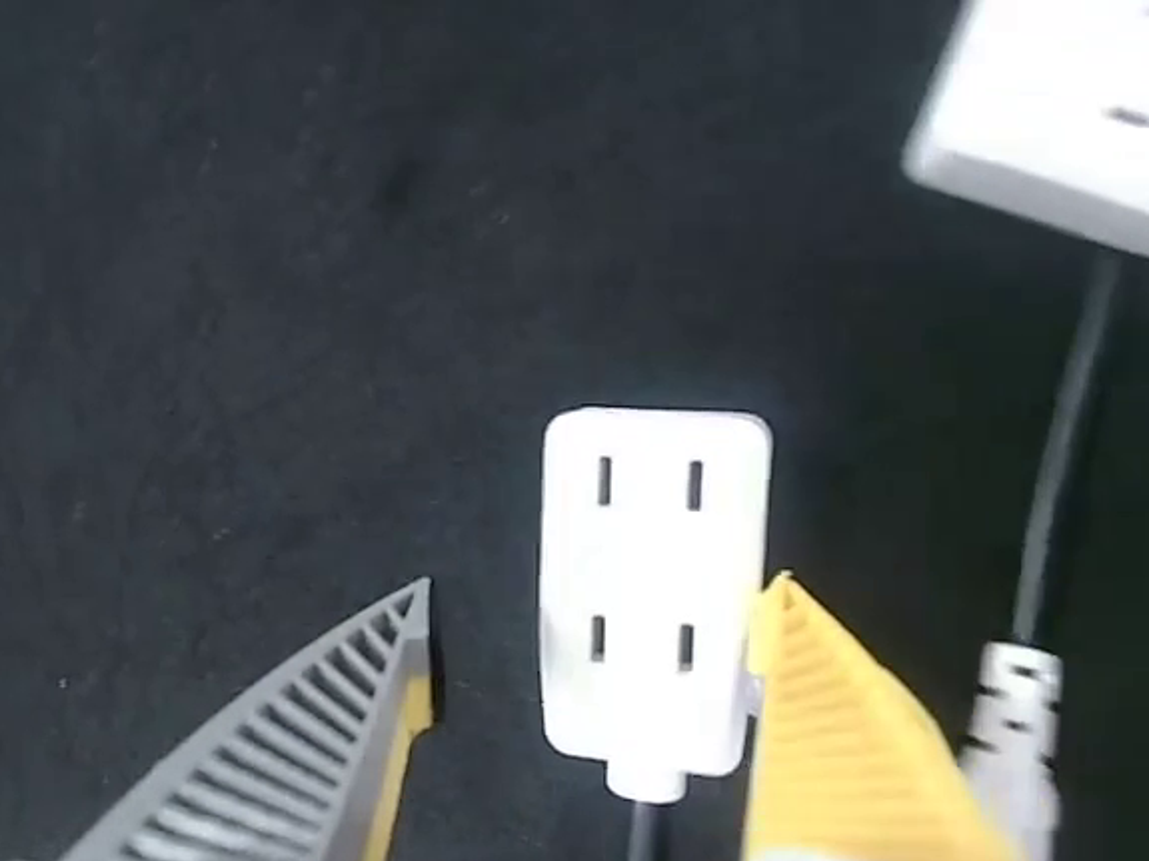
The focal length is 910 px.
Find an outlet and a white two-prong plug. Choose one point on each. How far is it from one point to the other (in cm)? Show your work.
Outlet: at (1032, 130), depth ≈ 10.6 cm
White two-prong plug: at (654, 504), depth ≈ 11.7 cm
Gap in the image plane ≈ 6.1 cm
Depth gap = 11.7 − 10.6 = 1.1 cm
Total distance = √(gap in the image plane² + depth gap²) = √(6.1² + 1.1²) = 6.2 cm
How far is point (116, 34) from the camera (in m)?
0.17
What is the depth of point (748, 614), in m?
0.12
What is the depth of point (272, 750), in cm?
9.5
